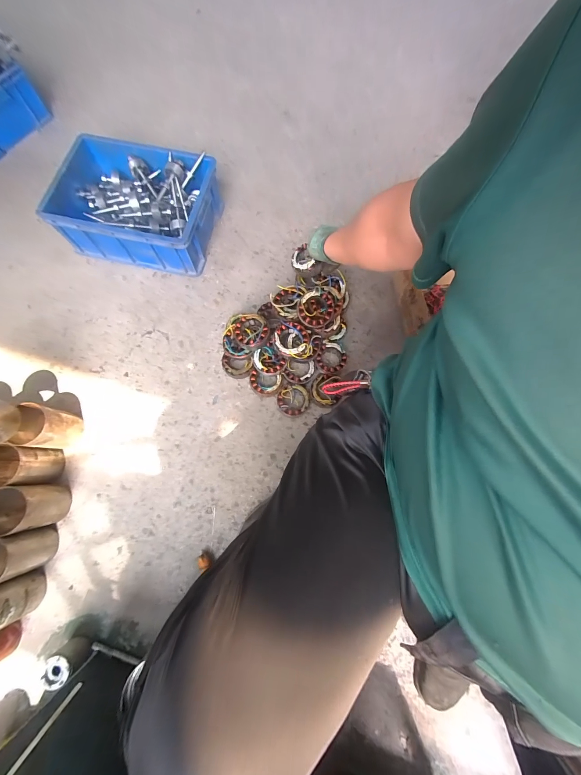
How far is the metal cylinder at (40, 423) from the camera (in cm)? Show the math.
Edges: (17, 407), (83, 426)
True span ≈ 16.3 cm
Span in the image = √((83 - 17)² + (426 - 407)²) = 69 px
Focal length ≈ 290 px
Distance from the camera = focal length × true span / span in the image = 290 × 16.3 / 69 = 68.5 cm
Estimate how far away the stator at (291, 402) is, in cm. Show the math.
Edges: (276, 400), (309, 400)
True span ≈ 8.5 cm
Span in the image = 309 - 276 = 33 px
Distance from the camera = focal length × true span / span in the image = 290 × 8.5 / 33 = 74.7 cm
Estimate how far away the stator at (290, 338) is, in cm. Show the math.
Edges: (273, 340), (311, 340)
True span ≈ 9.3 cm
Span in the image = 311 - 273 = 38 px
Distance from the camera = focal length × true span / span in the image = 290 × 9.3 / 38 = 71.0 cm
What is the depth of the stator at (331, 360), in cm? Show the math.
Edges: (331, 342), (331, 374)
True span ≈ 8.7 cm
Span in the image = 374 - 342 = 32 px
Distance from the camera = focal length × true span / span in the image = 290 × 8.7 / 32 = 78.8 cm
